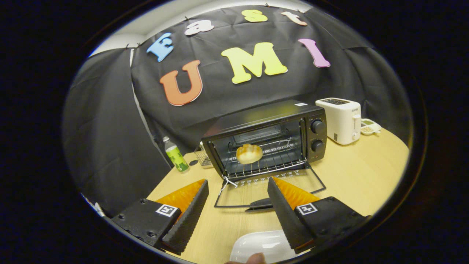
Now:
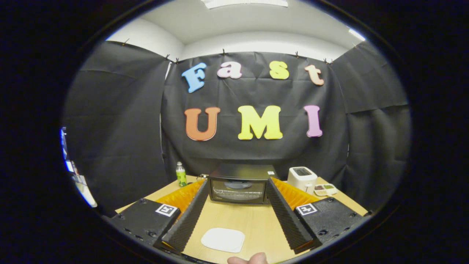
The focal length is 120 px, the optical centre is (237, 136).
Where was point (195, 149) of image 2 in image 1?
[185, 116]
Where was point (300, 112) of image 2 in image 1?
[296, 45]
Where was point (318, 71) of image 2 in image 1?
[296, 16]
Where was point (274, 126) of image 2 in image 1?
[273, 60]
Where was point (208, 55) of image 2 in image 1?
[171, 26]
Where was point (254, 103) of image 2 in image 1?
[238, 44]
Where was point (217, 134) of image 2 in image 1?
[205, 87]
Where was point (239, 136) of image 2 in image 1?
[234, 80]
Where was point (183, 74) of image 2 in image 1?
[148, 50]
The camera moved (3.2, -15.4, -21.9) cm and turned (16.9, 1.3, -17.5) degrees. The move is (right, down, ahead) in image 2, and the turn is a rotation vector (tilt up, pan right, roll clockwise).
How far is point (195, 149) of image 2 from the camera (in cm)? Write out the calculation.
Match in image 1: (185, 116)
Lens distortion: too large to triangulate
Estimated depth ≈ 93.6 cm
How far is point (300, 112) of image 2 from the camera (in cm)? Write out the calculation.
Match in image 1: (296, 45)
Lens distortion: too large to triangulate
Estimated depth ≈ 88.2 cm
